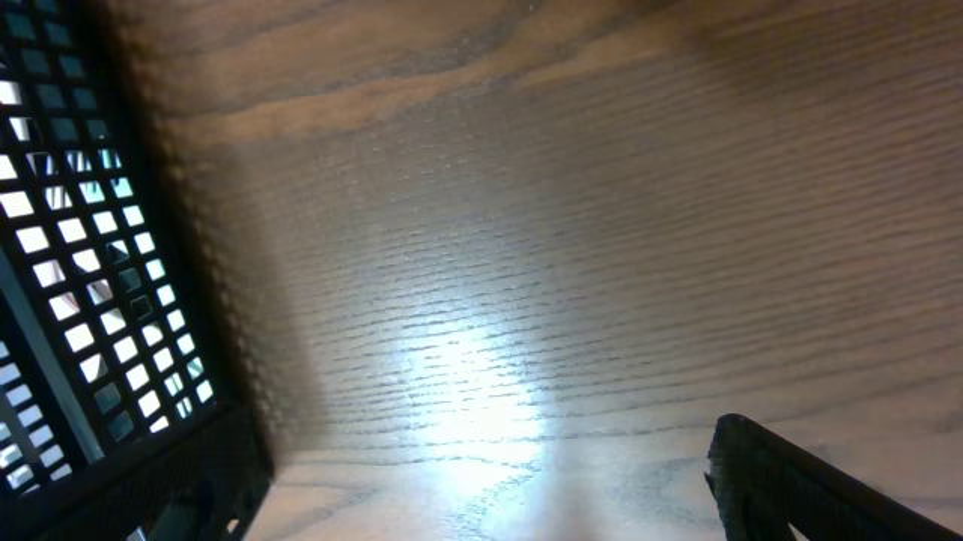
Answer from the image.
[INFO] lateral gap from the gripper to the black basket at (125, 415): Left: 0.136 metres
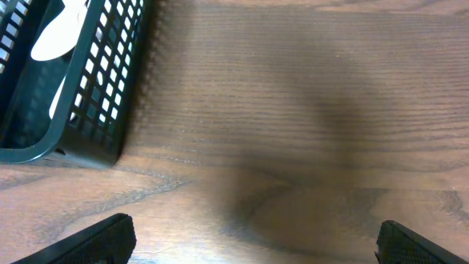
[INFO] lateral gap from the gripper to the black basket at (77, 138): Left: 0.112 metres
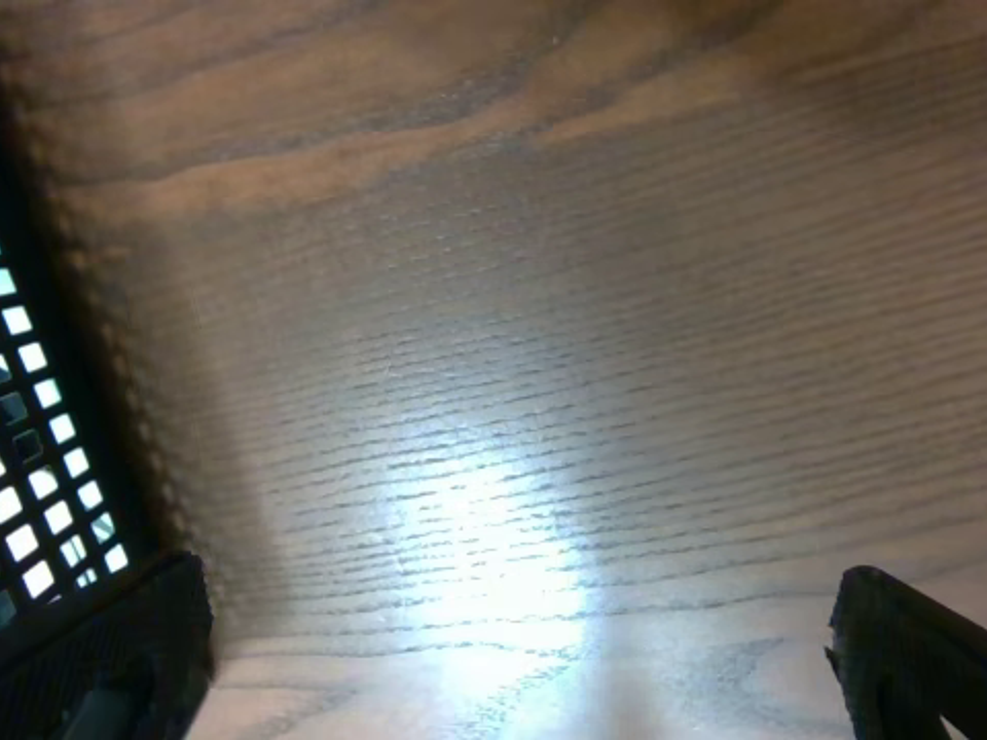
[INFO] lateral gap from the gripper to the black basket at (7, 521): Left: 0.145 metres
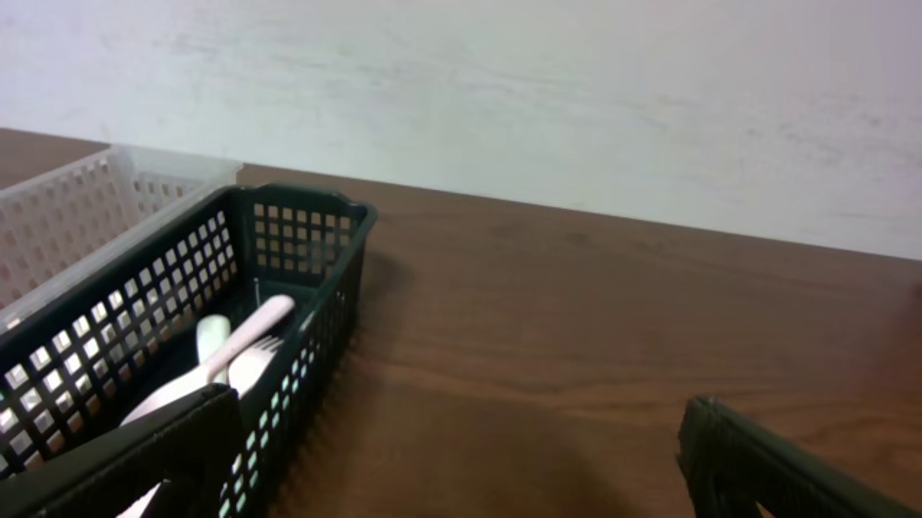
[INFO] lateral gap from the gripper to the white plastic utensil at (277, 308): Left: 0.142 metres
